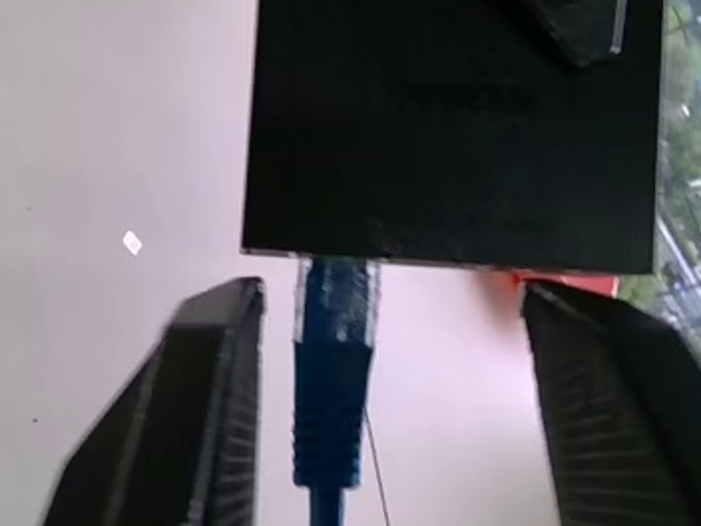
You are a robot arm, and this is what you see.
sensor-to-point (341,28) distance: 0.10 m
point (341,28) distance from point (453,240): 0.03 m
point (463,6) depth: 0.10 m
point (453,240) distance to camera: 0.10 m
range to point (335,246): 0.10 m
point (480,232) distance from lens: 0.10 m
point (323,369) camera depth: 0.10 m
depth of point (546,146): 0.10 m
